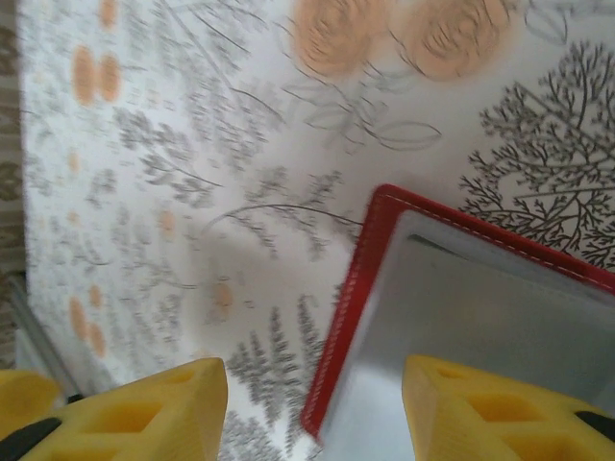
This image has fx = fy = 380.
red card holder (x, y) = (351, 288)
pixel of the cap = not found
